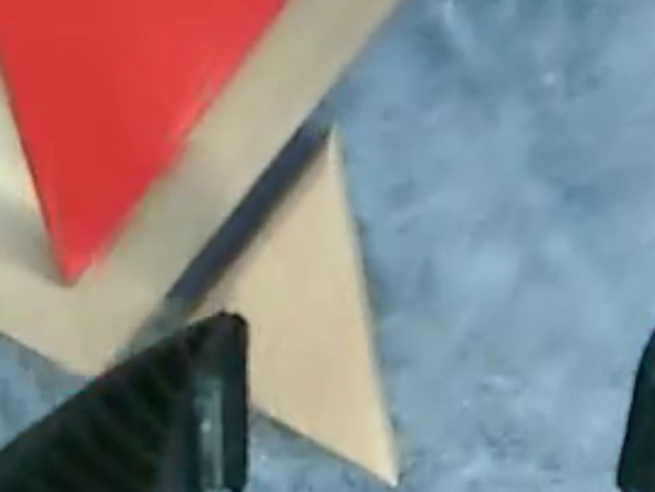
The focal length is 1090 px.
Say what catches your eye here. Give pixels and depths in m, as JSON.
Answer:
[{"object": "tan triangle", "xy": [315, 337], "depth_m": 0.129}]

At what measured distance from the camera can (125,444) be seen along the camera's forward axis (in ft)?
0.33

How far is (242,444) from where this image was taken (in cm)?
11.7

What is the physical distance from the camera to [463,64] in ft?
0.40

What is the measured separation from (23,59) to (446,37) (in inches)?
1.80

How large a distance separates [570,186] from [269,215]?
36 millimetres

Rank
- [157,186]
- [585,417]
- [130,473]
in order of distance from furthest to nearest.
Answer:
[585,417] > [157,186] > [130,473]

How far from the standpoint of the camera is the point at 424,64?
0.12 metres

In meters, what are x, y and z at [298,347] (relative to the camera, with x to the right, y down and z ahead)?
(-0.003, 0.012, 0.130)

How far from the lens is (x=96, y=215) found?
0.12 meters

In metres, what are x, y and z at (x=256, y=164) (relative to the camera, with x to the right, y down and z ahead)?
(-0.008, -0.009, 0.119)

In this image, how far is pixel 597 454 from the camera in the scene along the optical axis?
0.15 meters

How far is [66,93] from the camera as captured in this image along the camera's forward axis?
0.11 m

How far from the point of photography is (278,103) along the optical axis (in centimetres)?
11.5

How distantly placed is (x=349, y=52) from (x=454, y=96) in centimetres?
1.7

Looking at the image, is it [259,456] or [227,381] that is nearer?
[227,381]

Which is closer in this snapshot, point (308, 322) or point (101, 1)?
point (101, 1)
